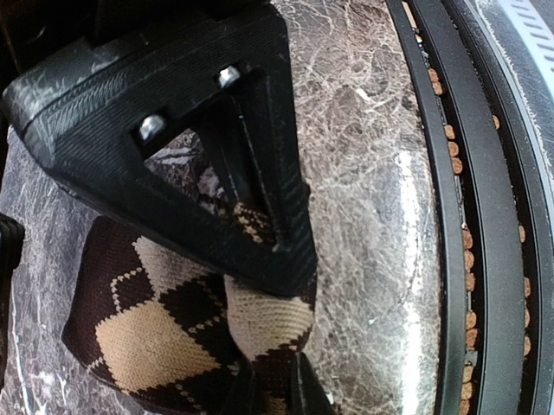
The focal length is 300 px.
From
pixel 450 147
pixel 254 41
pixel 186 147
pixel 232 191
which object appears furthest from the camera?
pixel 186 147

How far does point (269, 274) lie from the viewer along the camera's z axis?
8.1 cm

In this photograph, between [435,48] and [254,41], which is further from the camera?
[435,48]

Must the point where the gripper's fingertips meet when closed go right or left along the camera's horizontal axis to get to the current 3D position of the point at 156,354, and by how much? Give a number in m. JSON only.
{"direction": "left", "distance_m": 0.040}

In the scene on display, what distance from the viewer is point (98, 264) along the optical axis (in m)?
0.113

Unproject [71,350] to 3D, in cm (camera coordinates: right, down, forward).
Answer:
(-8.6, 6.1, 9.9)

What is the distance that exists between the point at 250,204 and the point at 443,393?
0.101 m

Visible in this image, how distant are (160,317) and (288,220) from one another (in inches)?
2.21

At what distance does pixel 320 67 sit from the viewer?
0.140m

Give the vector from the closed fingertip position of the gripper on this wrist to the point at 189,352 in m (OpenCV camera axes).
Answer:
(-0.029, -0.004, -0.002)

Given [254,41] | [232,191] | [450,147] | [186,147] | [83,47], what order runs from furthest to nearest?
[186,147], [450,147], [232,191], [254,41], [83,47]

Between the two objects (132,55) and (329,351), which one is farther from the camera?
(329,351)

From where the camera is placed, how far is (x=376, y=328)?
0.099 meters

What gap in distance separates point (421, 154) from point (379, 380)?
94 mm

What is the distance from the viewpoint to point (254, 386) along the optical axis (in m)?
0.068

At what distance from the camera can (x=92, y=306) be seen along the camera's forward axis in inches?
4.03

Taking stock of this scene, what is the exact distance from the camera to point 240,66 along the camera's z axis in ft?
0.213

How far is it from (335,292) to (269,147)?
0.061 metres

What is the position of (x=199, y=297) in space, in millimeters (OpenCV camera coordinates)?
(-24, 31, 98)

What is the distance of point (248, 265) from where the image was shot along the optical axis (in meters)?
0.077

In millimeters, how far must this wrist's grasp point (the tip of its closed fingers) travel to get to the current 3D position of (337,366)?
25

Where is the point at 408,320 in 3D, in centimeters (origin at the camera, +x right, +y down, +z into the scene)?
(5.1, 4.1, 9.7)

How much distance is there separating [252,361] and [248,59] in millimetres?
82

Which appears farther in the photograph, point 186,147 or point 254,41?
point 186,147

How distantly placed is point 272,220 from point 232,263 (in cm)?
1.9

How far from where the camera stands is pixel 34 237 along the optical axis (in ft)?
0.489

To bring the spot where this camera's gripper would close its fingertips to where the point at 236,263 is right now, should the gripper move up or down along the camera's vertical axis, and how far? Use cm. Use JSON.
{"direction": "up", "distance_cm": 3.8}
